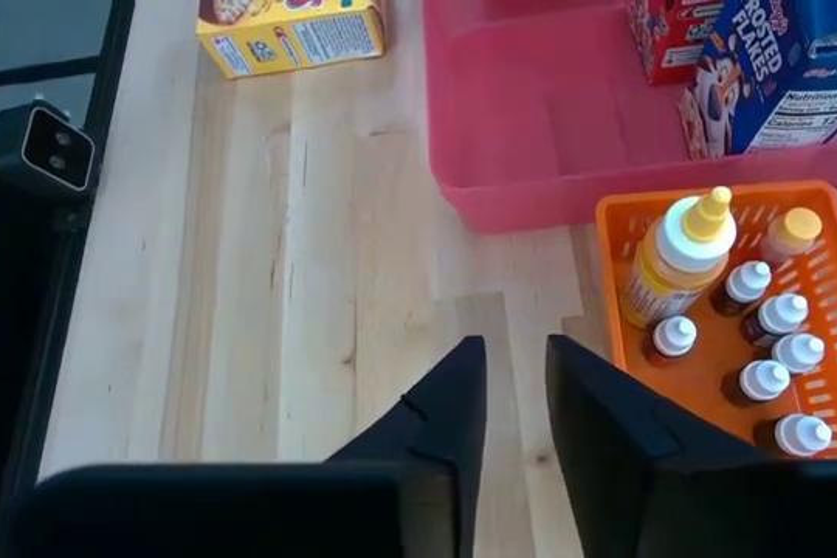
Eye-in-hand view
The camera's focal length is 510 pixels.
Operator: Which has less clearance from the photo's top edge, the white cap seen at column 802, row 433 or the yellow squeeze bottle seen at column 685, row 245?
Robot: the yellow squeeze bottle
Operator: Someone sees this photo reflected in a mirror. Which half, left or right, should they look at to find the white cap seen at column 802, row 433?
Robot: left
